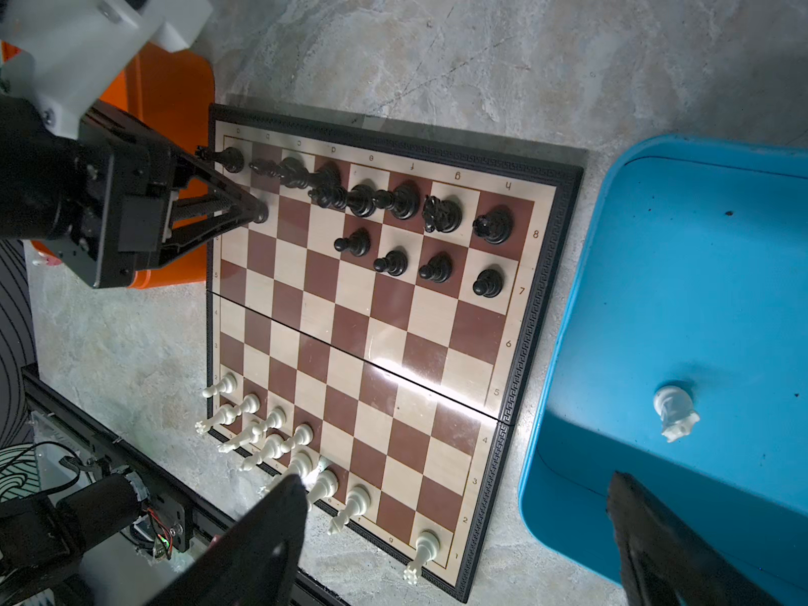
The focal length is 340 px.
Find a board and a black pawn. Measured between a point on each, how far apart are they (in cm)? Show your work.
Board: at (443, 342), depth ≈ 22.1 cm
Black pawn: at (487, 287), depth ≈ 19.0 cm
Difference across the image ≈ 4.1 cm
Depth difference = 22.1 - 19.0 = 3.1 cm
Total distance = √(difference across the image² + depth difference²) = √(4.1² + 3.1²) = 5.1 cm
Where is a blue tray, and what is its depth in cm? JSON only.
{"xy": [736, 236], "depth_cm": 16.5}
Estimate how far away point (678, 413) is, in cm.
16.8
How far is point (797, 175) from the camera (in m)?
0.151
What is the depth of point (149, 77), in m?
0.245
